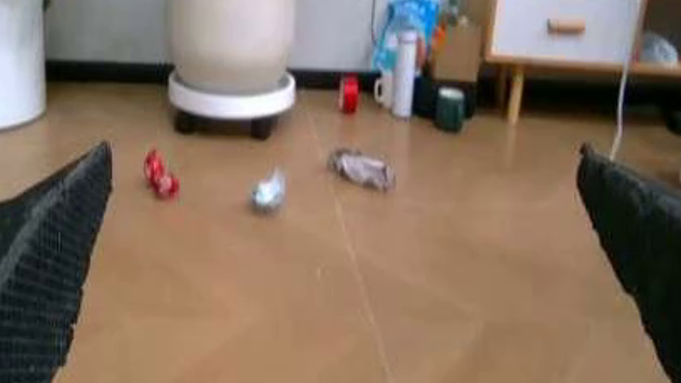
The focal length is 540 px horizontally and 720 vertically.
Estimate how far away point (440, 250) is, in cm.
112.1
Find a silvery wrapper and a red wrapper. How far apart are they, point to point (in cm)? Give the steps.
Silvery wrapper: pixel (360, 169), depth ≈ 135.7 cm
Red wrapper: pixel (158, 173), depth ≈ 126.0 cm
Gap in the image plane ≈ 48.4 cm
Depth gap = 135.7 - 126.0 = 9.7 cm
Total distance = √(gap in the image plane² + depth gap²) = √(48.4² + 9.7²) = 49.4 cm
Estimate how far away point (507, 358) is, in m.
0.857
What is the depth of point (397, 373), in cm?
81.3
